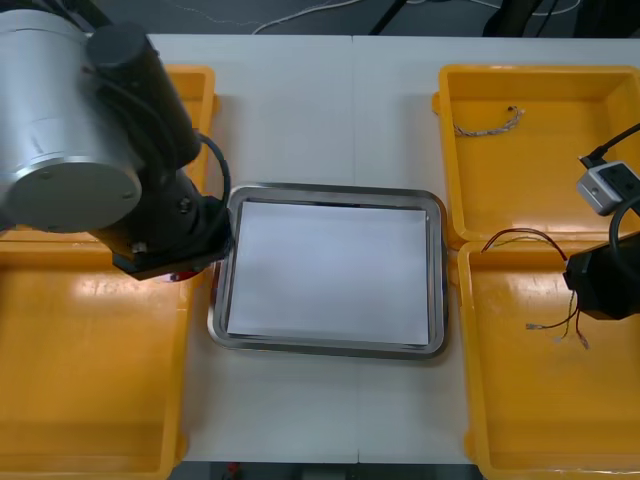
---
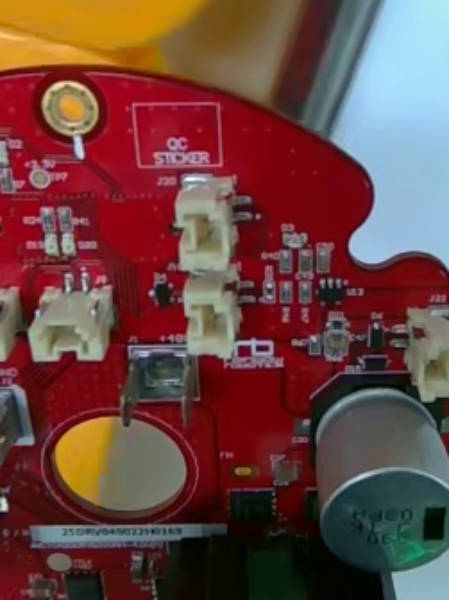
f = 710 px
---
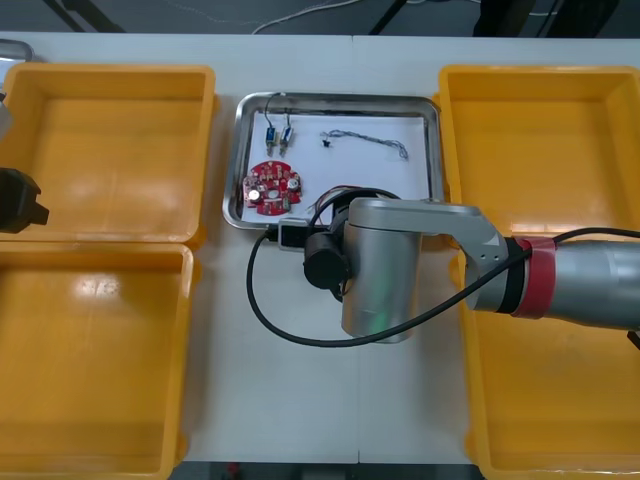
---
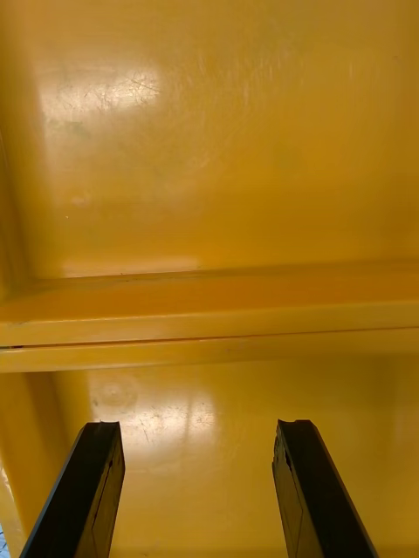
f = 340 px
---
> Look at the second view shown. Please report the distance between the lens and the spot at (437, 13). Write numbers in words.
One hundred ninety-five millimetres
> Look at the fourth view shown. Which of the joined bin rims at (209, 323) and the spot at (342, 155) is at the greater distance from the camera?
The spot at (342, 155)
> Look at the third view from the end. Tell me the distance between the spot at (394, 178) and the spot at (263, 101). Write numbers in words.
Fifty millimetres
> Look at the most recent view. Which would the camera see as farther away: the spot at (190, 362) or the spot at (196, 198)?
The spot at (196, 198)
